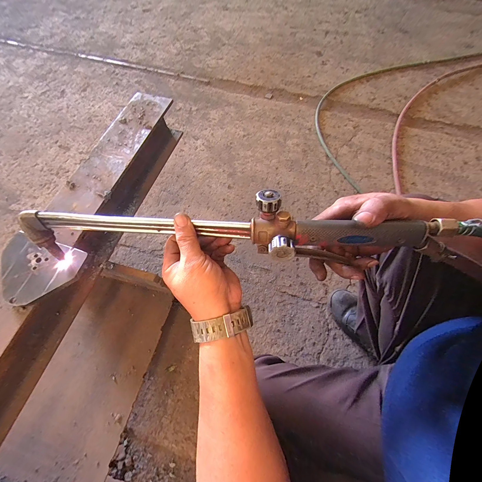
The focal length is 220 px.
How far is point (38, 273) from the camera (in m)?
0.350
